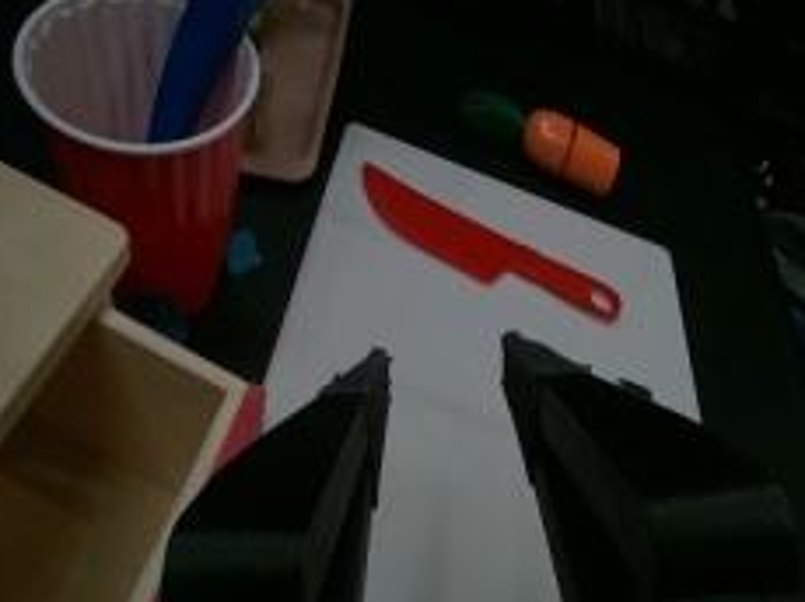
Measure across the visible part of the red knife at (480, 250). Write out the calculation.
Real size ≈ 18.9 cm
Edge pixels: (364, 191), (610, 317)
Apparent size = √((610 - 364)² + (317 - 191)²) = 276 px
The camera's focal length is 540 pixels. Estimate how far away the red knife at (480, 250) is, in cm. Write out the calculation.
Distance = focal length × real size / apparent size = 540 × 18.9 / 276 = 37.0 cm
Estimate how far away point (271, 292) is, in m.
0.328
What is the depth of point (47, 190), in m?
0.190
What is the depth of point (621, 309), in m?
0.398
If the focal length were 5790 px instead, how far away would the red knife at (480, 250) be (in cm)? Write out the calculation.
Distance = focal length × real size / apparent size = 5790 × 18.9 / 276 = 396.5 cm
